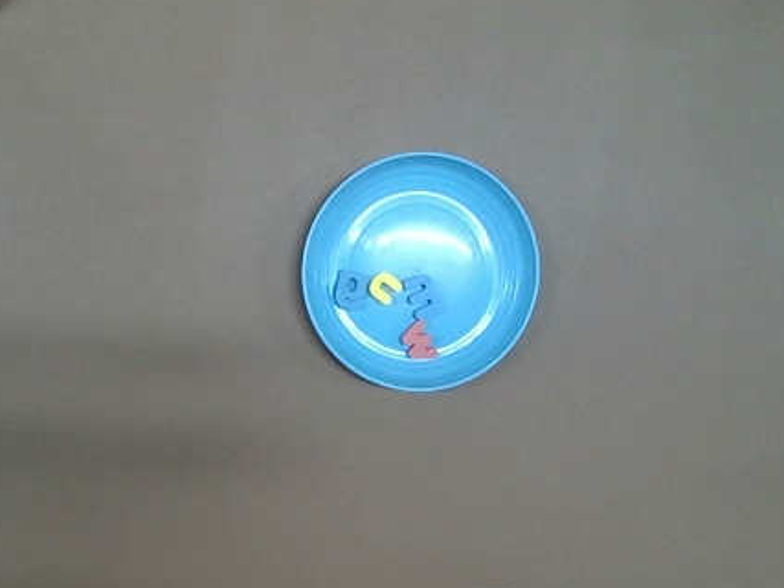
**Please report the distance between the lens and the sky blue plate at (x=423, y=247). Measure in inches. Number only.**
23.7

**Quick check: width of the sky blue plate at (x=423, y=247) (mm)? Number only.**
197

